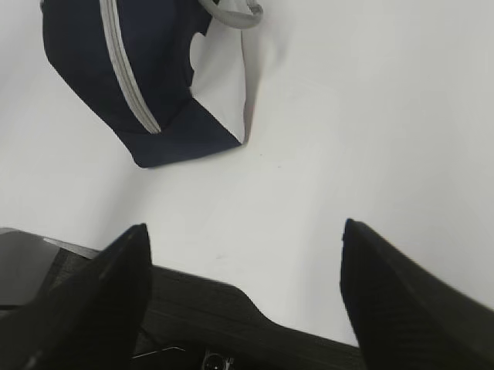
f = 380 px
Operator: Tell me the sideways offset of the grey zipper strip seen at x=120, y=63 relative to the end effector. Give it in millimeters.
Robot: 97 mm left
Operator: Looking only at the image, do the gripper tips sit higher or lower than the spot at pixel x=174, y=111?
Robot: lower
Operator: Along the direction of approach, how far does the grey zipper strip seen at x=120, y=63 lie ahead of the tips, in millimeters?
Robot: roughly 223 mm
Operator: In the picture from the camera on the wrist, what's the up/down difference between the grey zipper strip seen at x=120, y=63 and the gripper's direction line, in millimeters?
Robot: 25 mm up
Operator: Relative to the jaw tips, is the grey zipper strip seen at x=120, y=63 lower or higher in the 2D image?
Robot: higher
